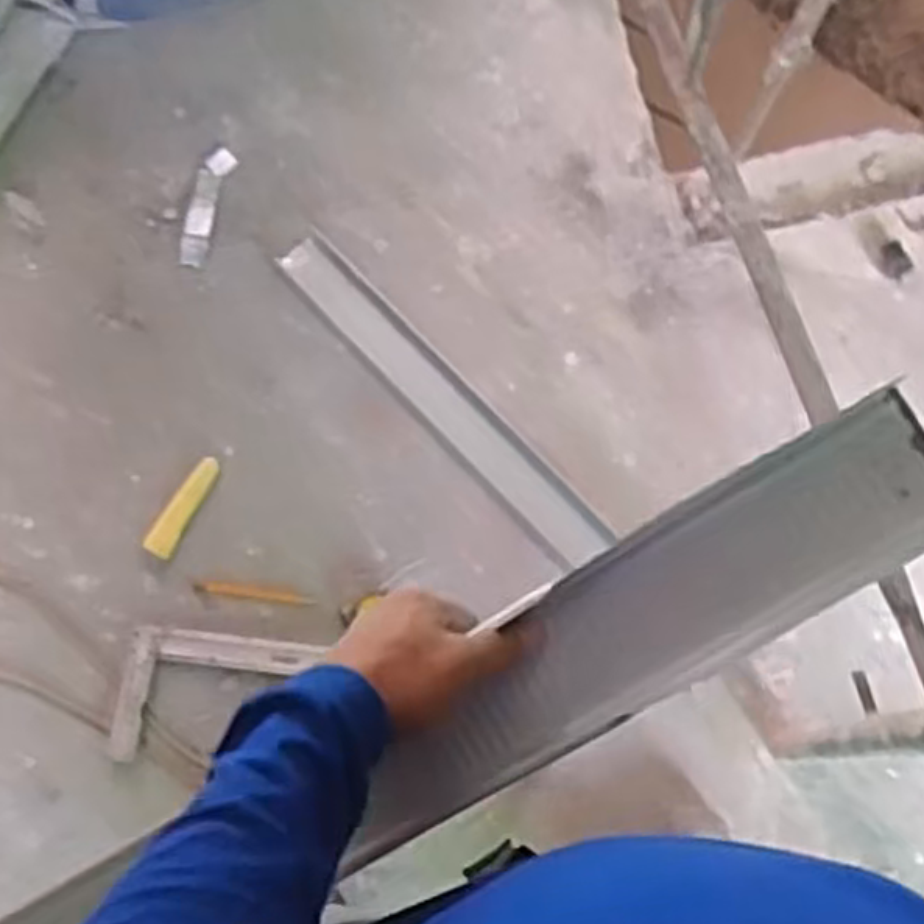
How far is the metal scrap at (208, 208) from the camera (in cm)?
148.3
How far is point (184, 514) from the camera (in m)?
1.377
